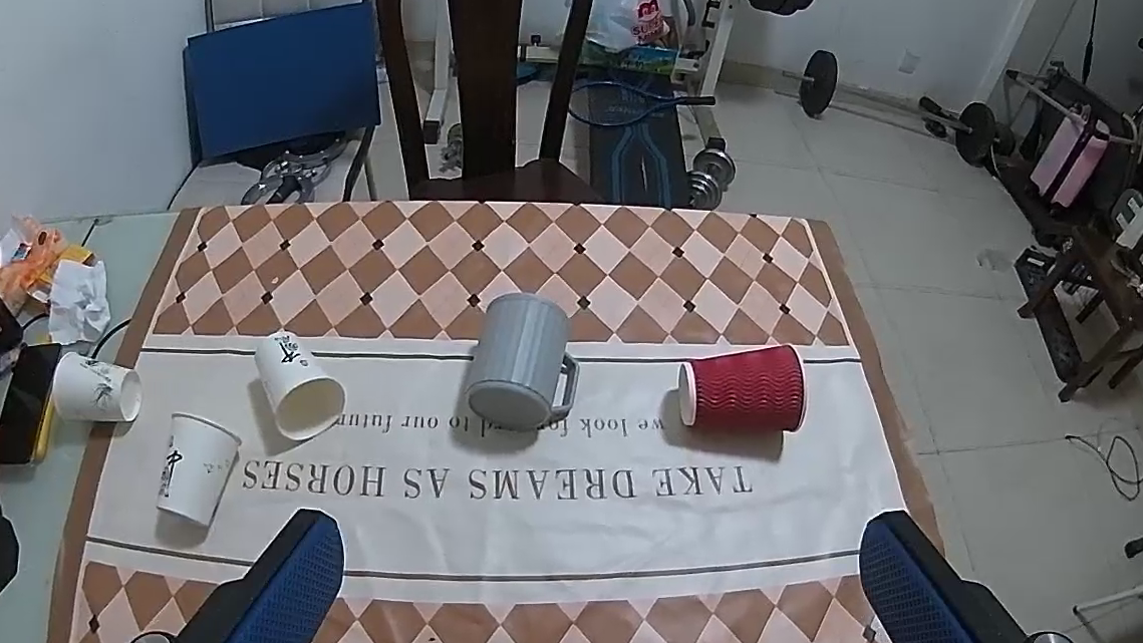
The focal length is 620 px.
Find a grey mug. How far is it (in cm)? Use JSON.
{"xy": [519, 360], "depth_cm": 51.6}
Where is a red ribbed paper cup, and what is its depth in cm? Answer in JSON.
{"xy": [754, 387], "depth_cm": 54.0}
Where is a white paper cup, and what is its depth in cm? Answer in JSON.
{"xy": [307, 401], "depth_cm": 50.4}
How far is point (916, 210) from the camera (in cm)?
210.4
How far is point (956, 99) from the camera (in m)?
2.521
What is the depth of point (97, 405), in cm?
45.1
